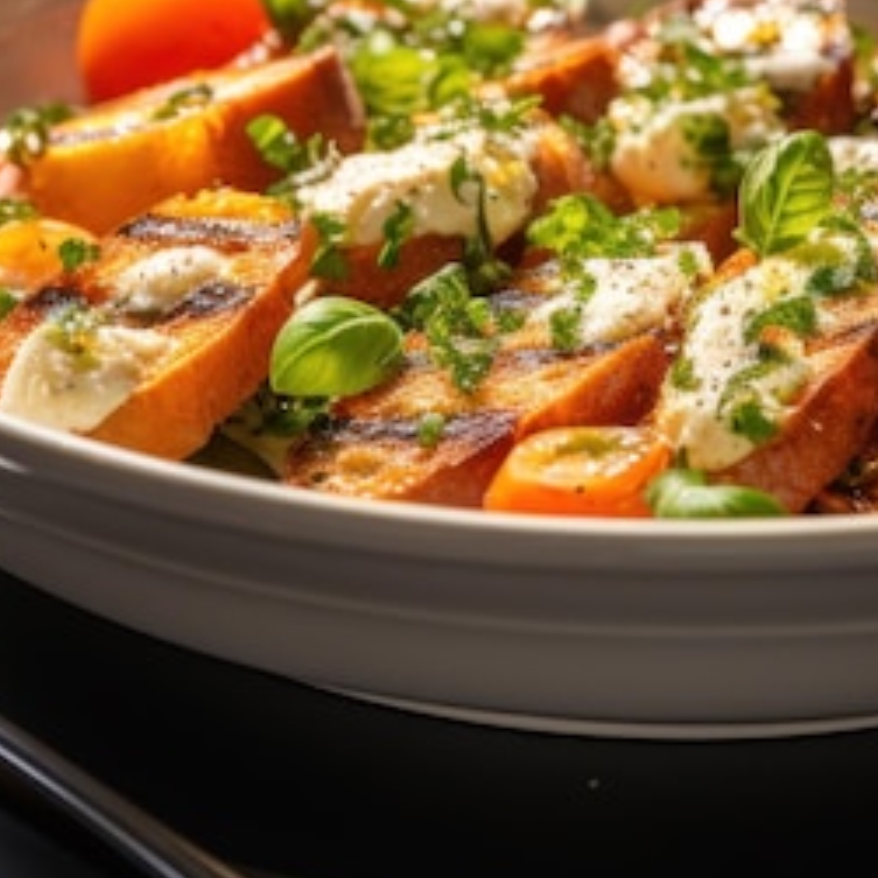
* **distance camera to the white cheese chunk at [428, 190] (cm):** 73.9
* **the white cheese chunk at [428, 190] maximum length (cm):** 3.8
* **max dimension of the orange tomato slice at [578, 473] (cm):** 2.6
